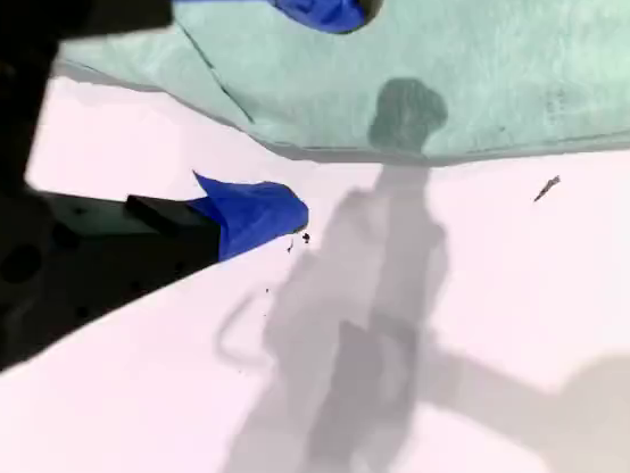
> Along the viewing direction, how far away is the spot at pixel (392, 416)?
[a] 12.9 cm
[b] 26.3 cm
[a] 12.9 cm
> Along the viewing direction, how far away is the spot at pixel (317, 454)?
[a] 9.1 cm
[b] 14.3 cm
[b] 14.3 cm
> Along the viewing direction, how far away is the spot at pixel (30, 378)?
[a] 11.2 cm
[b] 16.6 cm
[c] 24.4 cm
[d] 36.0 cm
[c] 24.4 cm
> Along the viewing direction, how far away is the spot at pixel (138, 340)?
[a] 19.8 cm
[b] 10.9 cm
[a] 19.8 cm
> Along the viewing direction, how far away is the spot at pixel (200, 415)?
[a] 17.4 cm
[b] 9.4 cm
[a] 17.4 cm
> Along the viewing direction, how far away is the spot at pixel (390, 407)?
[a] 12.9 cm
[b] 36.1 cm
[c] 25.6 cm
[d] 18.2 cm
[a] 12.9 cm
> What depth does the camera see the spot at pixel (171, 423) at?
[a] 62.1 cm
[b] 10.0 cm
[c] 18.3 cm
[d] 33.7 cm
[c] 18.3 cm
